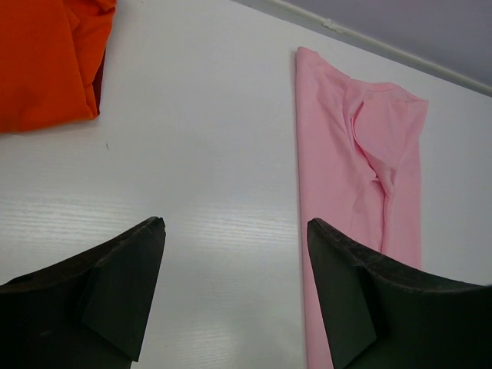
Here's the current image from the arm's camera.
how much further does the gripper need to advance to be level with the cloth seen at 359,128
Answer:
Roughly 0.295 m
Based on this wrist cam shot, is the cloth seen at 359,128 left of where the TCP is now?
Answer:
No
